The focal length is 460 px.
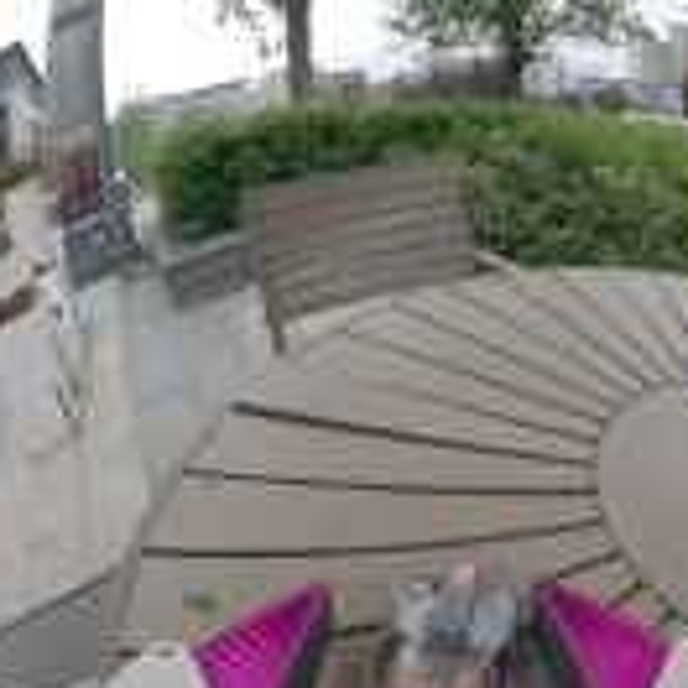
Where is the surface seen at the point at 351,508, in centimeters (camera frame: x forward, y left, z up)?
(26.2, -0.3, -9.8)

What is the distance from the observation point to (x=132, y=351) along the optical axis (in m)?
2.661

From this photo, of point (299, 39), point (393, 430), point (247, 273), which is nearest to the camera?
point (393, 430)

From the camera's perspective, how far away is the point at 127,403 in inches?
82.53

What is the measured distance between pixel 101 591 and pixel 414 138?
12.186 feet

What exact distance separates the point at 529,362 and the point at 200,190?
318.2 centimetres

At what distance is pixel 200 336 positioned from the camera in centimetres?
263.2

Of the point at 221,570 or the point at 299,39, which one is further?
the point at 299,39

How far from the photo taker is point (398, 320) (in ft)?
1.577

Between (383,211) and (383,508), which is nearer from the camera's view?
(383,508)

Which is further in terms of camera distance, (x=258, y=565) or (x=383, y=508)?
(x=383, y=508)

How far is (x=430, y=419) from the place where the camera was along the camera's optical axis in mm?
323

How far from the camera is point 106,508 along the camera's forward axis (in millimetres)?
1464

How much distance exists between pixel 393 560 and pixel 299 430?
0.140 m

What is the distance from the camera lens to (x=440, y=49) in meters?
5.168

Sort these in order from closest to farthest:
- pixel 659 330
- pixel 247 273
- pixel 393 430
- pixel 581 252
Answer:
pixel 393 430 → pixel 659 330 → pixel 581 252 → pixel 247 273

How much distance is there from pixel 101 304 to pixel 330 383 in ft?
13.340

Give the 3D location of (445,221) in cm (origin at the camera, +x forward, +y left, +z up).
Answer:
(102.7, -22.6, 29.2)

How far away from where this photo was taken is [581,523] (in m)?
0.217

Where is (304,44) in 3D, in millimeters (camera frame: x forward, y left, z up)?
(4227, 618, 3355)

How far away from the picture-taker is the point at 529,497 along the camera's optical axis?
0.241 meters

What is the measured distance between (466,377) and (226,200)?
10.530 ft

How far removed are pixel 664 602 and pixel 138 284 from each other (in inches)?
175.73
